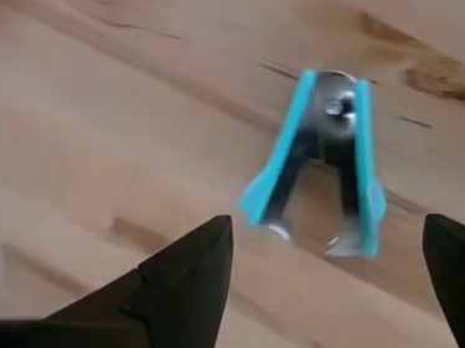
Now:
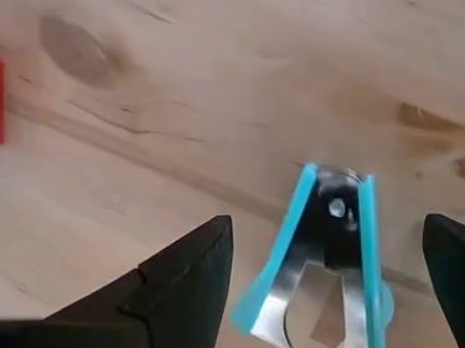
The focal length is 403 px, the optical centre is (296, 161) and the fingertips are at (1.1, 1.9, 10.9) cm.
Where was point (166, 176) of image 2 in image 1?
[147, 73]
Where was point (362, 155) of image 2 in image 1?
[325, 60]
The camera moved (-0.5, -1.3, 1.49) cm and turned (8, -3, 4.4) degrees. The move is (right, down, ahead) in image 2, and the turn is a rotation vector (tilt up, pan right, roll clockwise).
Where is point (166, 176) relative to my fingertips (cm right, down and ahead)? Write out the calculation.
Same point in image 1: (147, 73)
Lens distortion: small
Corrected for the turn = (147, 73) rotated by (-8, 3, -4.4) degrees = (169, 142)
Parallax in y = 142 - 176 = -34 px
Pixels from centre = 142 - 161 = -19 px
Depth = (focal length * move down - pixels from centre * move ahead) / parallax = (403 * (-1.3) - (-19) * 1.49) / (-34) = (-523.9 - (-28.31)) / (-34) = -495.59 / (-34) = 14.6 cm
Right of the camera = (x - centre x) * depth / focal length = (166 - 296) * 14.6 / 403 = -4.7 cm
Down from the camera = (y - centre y) * depth / focal length = (176 - 161) * 14.6 / 403 = 0.5 cm
From the fingertips = (right, down, depth) - fingertips = (-4.7, 0.5, 14.6) - (1.1, 1.9, 10.9) = (-5.8, -1.4, 3.7) cm
Would the fingertips close on that exact spot? no
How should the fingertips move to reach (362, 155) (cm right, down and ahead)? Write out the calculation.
Same point in image 1: (325, 60)
Lens distortion: small
Corrected for the turn = (325, 60) rotated by (-8, 3, -4.4) degrees = (340, 115)
Parallax in y = 115 - 155 = -40 px
Pixels from centre = 115 - 161 = -46 px
Depth = (focal length * move down - pixels from centre * move ahead) / parallax = (403 * (-1.3) - (-46) * 1.49) / (-40) = (-523.9 - (-68.54)) / (-40) = -455.36 / (-40) = 11.4 cm
Right of the camera = (x - centre x) * depth / focal length = (362 - 296) * 11.4 / 403 = 1.9 cm
Down from the camera = (y - centre y) * depth / focal length = (155 - 161) * 11.4 / 403 = -0.2 cm
From the fingertips = (right, down, depth) - fingertips = (1.9, -0.2, 11.4) - (1.1, 1.9, 10.9) = (0.8, -2.1, 0.5) cm
Would the fingertips close on that exact spot? maybe
